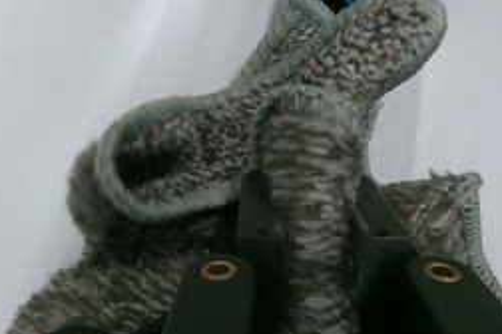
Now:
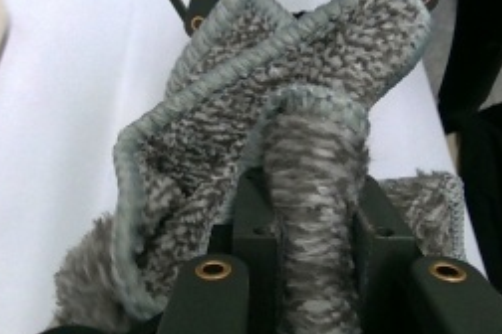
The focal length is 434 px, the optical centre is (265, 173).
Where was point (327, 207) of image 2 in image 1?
moved
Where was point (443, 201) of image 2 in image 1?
moved
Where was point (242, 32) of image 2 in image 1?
moved
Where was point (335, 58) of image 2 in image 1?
moved
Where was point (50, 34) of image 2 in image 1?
out of view
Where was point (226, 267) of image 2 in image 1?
on the gripper
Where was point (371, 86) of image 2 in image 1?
moved
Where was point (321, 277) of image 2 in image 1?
moved
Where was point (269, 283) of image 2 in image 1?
on the gripper
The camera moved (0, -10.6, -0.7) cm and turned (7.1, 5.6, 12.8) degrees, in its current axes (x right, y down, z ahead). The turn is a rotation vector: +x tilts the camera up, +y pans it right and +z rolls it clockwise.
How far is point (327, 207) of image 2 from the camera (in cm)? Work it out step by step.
Same point in image 1: it moved, so can't triangulate
Depth: about 8.6 cm
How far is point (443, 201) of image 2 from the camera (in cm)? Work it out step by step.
Same point in image 1: it moved, so can't triangulate
Depth: about 9.5 cm
